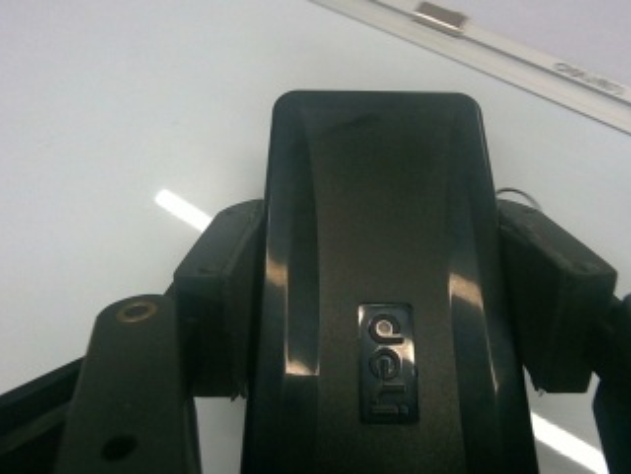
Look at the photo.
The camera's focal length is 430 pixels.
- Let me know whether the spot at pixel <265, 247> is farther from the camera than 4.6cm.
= yes
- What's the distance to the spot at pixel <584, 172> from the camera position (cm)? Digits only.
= 12.4
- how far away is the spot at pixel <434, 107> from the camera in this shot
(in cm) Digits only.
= 9.6
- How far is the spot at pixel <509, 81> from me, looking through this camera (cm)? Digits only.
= 13.8
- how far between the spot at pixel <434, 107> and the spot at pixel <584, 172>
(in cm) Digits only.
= 6.2
